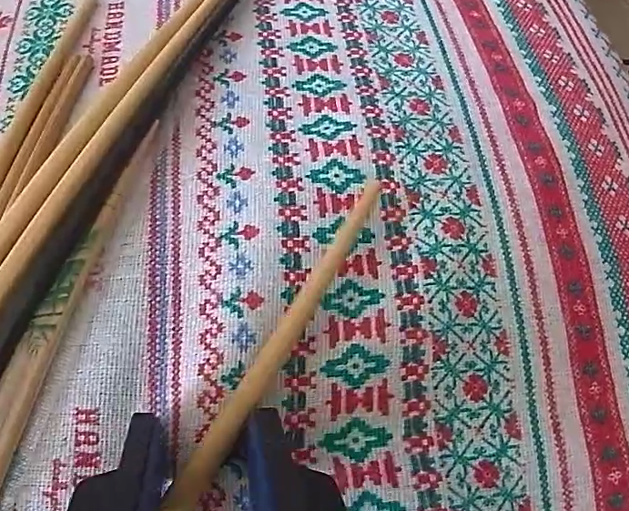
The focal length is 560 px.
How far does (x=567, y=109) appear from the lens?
182 millimetres

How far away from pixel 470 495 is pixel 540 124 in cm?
12.0

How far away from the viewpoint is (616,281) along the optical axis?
0.506 feet

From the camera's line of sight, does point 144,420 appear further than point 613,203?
No

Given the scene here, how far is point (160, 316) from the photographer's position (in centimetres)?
13.3

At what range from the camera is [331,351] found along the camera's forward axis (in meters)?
0.136

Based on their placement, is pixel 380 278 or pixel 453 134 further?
pixel 453 134

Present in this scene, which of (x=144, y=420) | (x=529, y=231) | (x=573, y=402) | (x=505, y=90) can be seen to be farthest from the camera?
(x=505, y=90)

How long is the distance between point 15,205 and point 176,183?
0.044 m

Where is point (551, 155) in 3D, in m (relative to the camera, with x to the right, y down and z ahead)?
(0.079, -0.033, 0.171)

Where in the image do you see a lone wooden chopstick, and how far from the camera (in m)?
(296,312), 0.136 m

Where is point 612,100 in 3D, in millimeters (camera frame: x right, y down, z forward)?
(117, -59, 189)

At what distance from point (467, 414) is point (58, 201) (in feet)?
0.382

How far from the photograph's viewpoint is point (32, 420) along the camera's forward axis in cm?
11.7

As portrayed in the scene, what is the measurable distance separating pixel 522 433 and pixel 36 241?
0.132 m

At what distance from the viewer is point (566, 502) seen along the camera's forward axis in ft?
0.410

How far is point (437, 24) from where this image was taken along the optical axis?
19.3 centimetres

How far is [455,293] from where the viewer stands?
146mm
